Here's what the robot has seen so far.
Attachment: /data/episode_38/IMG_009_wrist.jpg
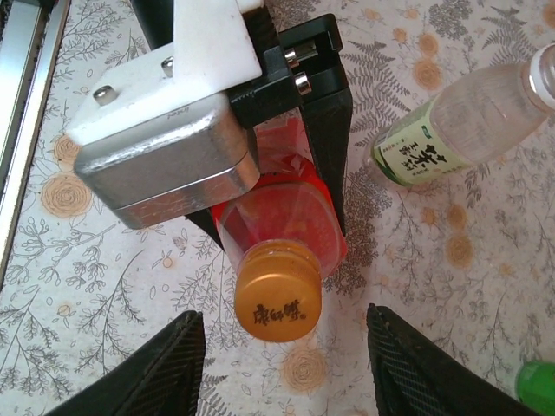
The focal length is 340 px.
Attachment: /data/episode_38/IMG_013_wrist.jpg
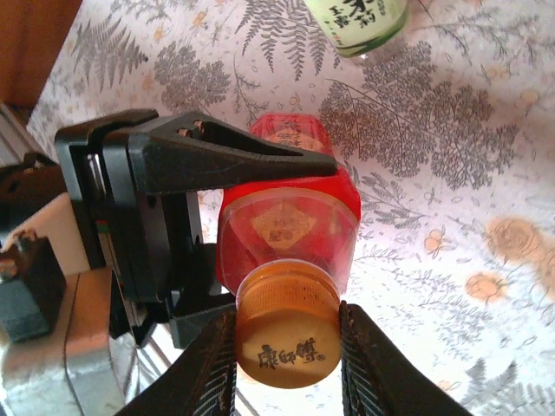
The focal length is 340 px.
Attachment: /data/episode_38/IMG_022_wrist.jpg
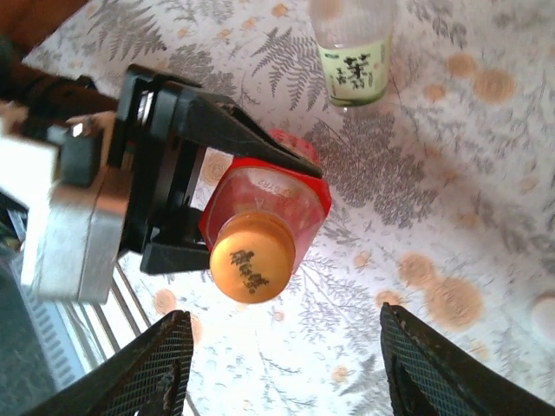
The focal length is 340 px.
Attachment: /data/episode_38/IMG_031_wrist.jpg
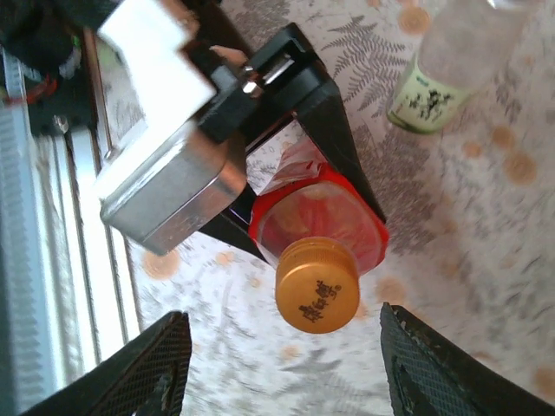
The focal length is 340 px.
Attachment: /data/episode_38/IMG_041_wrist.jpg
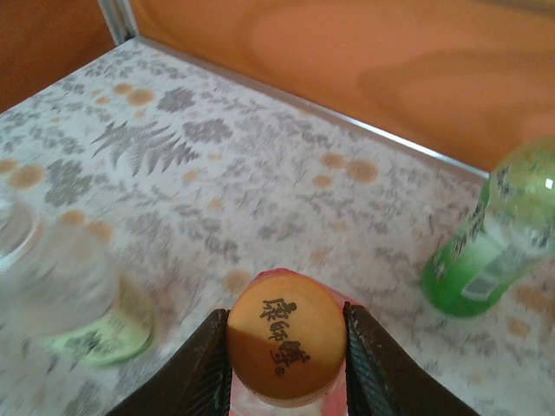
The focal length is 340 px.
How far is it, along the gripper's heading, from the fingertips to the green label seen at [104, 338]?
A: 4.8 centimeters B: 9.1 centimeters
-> B: 9.1 centimeters
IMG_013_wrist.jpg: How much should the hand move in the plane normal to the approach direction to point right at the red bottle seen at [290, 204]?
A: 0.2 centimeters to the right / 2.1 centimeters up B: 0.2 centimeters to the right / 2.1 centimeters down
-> A: 0.2 centimeters to the right / 2.1 centimeters up
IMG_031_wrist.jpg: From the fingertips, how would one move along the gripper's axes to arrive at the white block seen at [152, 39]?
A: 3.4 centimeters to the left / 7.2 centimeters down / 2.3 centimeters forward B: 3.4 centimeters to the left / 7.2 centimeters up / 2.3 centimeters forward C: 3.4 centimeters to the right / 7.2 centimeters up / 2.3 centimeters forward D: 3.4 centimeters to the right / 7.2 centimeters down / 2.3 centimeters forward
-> B: 3.4 centimeters to the left / 7.2 centimeters up / 2.3 centimeters forward
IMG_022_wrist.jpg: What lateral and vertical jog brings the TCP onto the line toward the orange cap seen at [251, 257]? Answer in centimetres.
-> 1.1 centimeters to the left / 0.6 centimeters up
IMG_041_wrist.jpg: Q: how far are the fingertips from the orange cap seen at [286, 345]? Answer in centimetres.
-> 1.6 centimeters
